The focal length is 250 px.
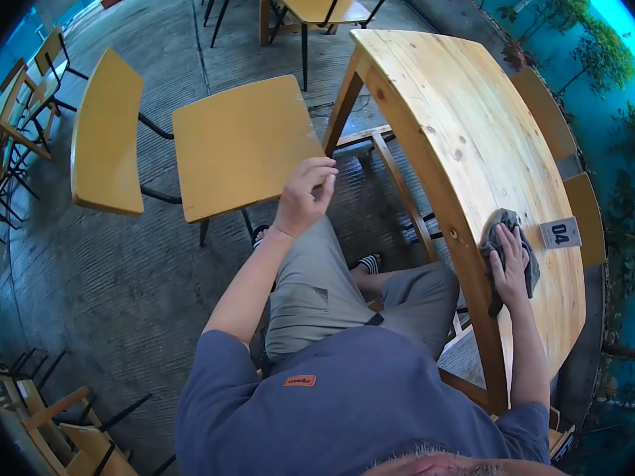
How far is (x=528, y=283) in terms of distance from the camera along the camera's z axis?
1.189 ft

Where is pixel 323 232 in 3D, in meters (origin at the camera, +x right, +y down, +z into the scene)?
(0.014, -0.012, 0.582)

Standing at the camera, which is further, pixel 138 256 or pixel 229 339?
pixel 138 256

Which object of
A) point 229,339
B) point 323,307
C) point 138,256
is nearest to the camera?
point 229,339

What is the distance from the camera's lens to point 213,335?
13.79 inches

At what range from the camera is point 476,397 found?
55.8 cm

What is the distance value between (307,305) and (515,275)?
428 mm

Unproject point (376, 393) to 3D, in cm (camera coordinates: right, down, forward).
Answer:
(6.6, 18.0, 23.4)

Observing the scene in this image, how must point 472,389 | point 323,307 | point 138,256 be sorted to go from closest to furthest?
point 323,307 → point 472,389 → point 138,256

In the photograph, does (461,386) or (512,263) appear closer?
(512,263)

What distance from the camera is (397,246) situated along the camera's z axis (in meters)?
1.130

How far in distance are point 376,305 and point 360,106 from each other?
1126 millimetres

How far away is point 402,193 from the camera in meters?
1.052

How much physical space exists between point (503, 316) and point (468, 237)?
0.603ft

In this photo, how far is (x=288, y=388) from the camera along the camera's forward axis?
0.801 feet

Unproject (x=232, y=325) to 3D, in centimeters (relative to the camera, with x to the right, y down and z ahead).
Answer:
(-14.3, 14.5, 37.3)

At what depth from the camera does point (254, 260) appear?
0.414 metres

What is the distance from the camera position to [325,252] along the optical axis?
56.3 centimetres

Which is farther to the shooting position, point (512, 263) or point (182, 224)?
point (182, 224)

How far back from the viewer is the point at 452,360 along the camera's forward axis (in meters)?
1.113

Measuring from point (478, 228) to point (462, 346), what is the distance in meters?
1.105

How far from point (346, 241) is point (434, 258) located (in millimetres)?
412

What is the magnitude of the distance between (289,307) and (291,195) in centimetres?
24.4
